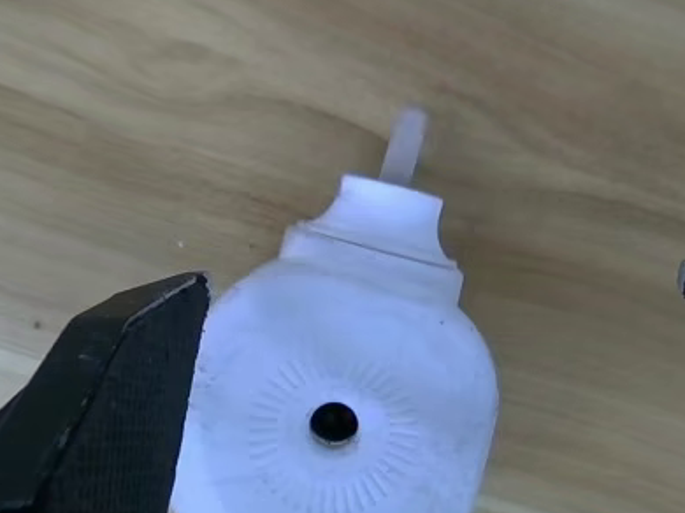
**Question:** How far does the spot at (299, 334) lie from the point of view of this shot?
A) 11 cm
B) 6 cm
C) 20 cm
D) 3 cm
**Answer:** A)

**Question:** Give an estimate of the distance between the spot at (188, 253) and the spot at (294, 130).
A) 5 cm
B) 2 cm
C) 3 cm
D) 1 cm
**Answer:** C)

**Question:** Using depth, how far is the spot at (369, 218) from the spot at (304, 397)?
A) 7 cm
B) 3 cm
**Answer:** B)

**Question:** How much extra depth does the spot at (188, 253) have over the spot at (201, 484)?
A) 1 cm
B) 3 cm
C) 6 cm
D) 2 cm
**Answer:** B)

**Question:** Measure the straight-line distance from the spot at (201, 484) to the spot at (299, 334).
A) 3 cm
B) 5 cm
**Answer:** A)

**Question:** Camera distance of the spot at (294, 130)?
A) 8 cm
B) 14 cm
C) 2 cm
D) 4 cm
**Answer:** B)

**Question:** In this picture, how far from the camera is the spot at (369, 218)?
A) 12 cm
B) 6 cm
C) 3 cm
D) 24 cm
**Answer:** A)

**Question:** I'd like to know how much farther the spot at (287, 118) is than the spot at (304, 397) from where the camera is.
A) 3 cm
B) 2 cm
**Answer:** A)

